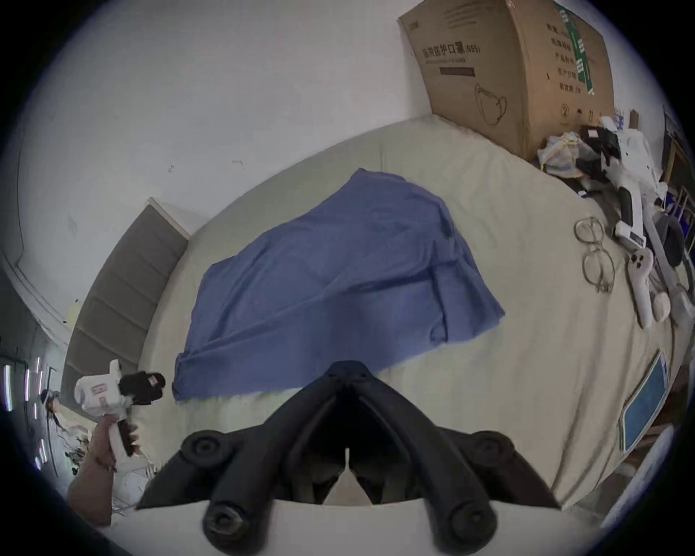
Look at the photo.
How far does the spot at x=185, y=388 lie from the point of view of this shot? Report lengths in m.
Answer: 0.321 m.
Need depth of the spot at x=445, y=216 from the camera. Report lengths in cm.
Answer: 30.5 cm.
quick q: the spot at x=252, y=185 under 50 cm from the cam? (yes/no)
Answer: No.
